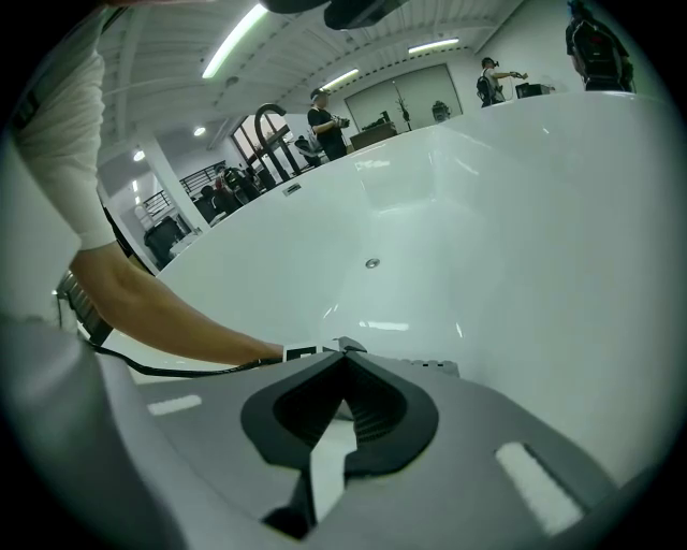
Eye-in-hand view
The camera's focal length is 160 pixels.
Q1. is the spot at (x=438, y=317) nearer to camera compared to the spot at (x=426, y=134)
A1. yes

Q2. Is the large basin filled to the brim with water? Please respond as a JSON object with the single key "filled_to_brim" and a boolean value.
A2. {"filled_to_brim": false}

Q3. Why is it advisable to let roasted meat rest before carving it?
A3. Resting allows the juices to redistribute, so that less liquid is lost when the meat is carved.

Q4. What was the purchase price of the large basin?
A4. Cannot be determined.

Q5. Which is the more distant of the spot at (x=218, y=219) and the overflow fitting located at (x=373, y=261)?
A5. When the spot at (x=218, y=219) and the overflow fitting located at (x=373, y=261) are compared by camera distance, the farther is the spot at (x=218, y=219).

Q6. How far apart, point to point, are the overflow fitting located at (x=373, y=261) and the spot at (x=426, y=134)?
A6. Measured point to point, the overflow fitting located at (x=373, y=261) and the spot at (x=426, y=134) are 871 millimeters apart.

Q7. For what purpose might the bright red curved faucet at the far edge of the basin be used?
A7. The curved faucet is black rather than bright red, and it would ordinarily be used to supply water to the basin.

